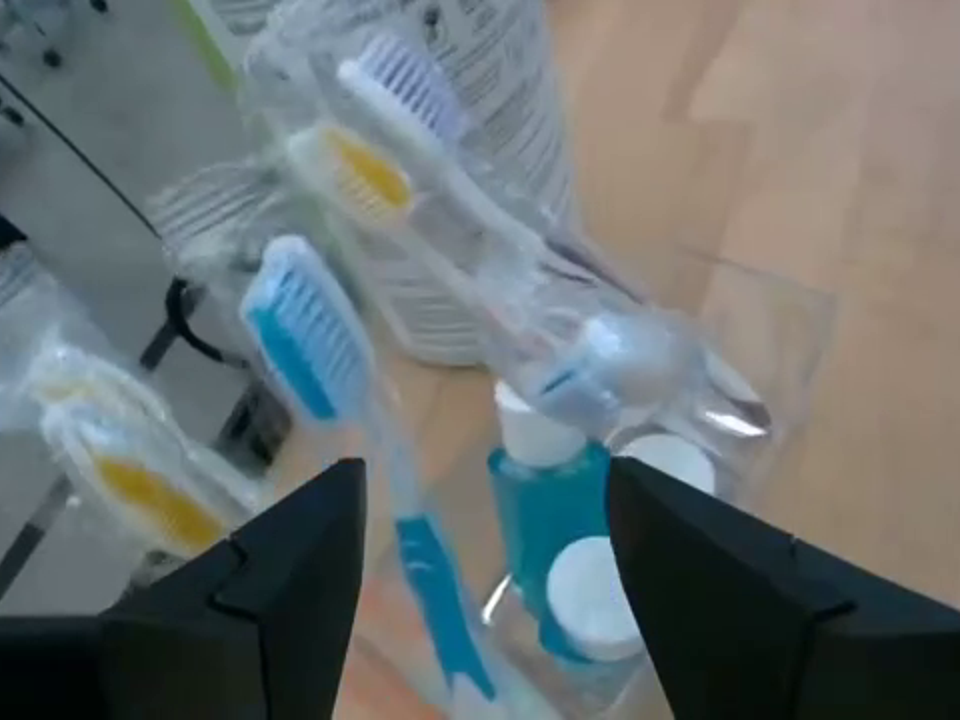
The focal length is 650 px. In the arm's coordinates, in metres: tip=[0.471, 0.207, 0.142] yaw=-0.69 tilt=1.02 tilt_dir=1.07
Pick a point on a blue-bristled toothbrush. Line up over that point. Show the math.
Blue-bristled toothbrush: pixel (409, 541)
Spot straight below the gripper: (582, 662)
Error right in the image ≈ -0.023 m
Error up in the image ≈ 0.003 m
Image right, in the arm's axes = (cos(yaw), sin(yaw)) = (cos(-0.69), sin(-0.69)) = (0.771, -0.637)
Image up, in the arm's axes = (-sin(yaw), cos(yaw)) = (0.637, 0.771)
Move = error right * image right + error up * image up = -0.023 * (0.771, -0.637) + 0.003 * (0.637, 0.771) = (-0.016, 0.017) m
Goal = tip + move = (0.471, 0.207) + (-0.016, 0.017) = (0.455, 0.224) m
Length of the move = sqrt((-0.016)^2 + 0.017^2) = 0.023 m
Lined up already (within 0.02 m)? 0.023 >= 0.02, so no
